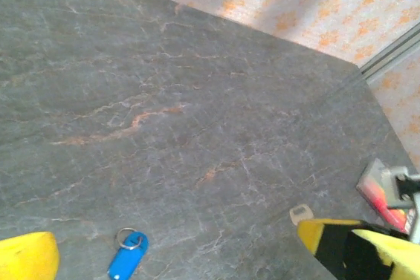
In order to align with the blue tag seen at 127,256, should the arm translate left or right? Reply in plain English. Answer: My answer: left.
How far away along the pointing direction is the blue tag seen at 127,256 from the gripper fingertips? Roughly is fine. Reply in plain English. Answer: 5 inches.
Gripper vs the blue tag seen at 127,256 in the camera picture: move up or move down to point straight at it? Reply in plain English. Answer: Looks like down.
